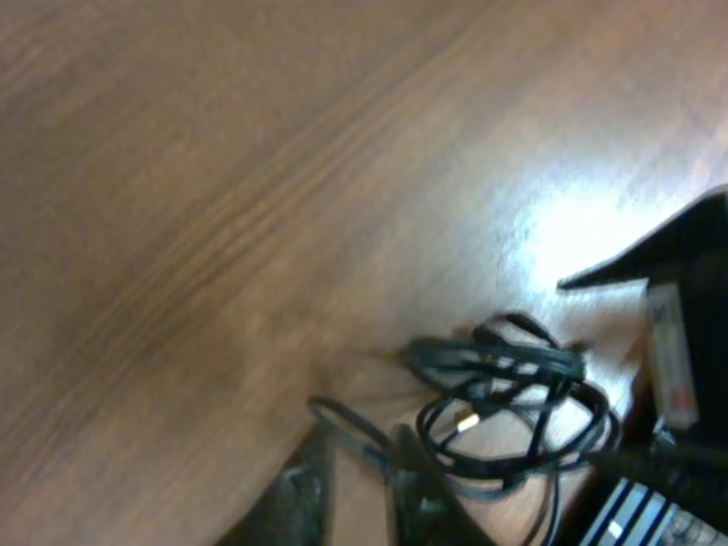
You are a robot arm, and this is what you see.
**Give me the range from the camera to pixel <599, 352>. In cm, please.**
It's roughly 40.9 centimeters from the lens.

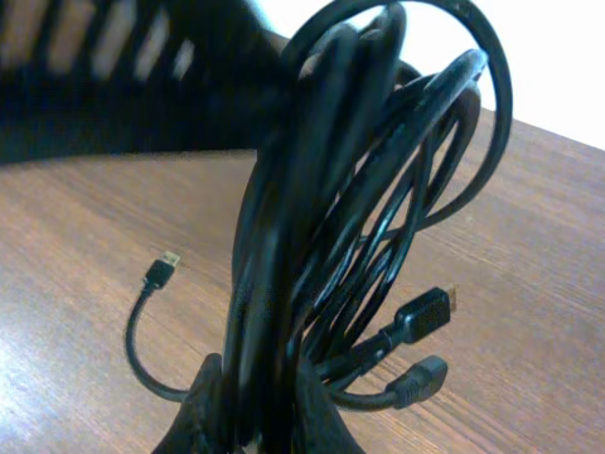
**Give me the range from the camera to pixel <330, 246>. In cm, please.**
It's roughly 8.7 centimeters from the lens.

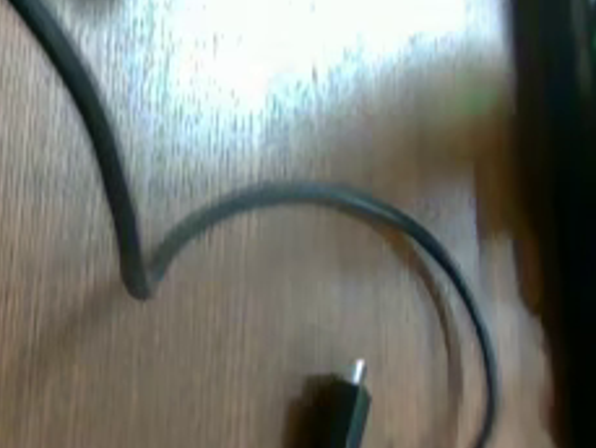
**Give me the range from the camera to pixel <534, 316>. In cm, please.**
It's roughly 37.0 centimeters from the lens.

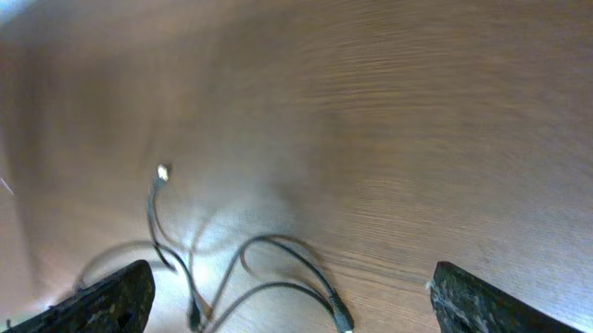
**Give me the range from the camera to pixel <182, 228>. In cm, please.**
It's roughly 47.1 centimeters from the lens.

